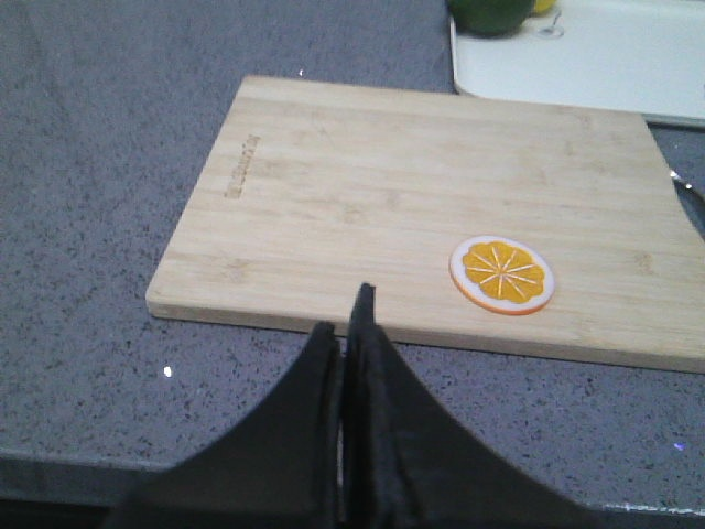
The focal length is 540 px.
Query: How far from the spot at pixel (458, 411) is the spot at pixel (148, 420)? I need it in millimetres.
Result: It comes to 149mm.
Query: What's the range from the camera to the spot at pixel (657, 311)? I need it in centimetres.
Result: Roughly 30.0cm.
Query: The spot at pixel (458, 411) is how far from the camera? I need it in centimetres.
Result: The depth is 26.8cm.
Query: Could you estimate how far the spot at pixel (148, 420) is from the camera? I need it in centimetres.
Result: The spot at pixel (148, 420) sits about 25.6cm away.
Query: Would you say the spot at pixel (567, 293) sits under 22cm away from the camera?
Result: No
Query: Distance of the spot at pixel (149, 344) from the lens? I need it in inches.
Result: 11.3in or so.
